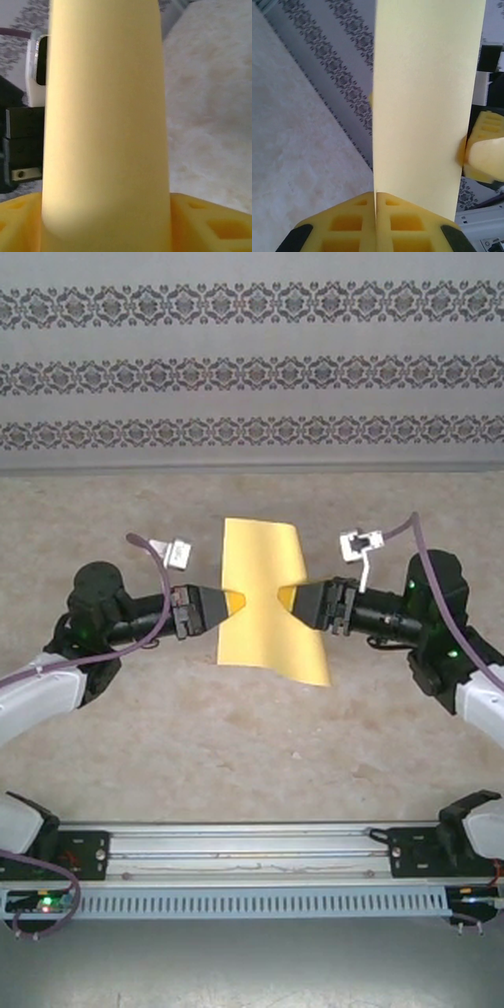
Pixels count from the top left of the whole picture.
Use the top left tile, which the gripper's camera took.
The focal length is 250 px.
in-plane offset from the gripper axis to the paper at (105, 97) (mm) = left: 1 and up: 44
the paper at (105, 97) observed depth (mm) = 76
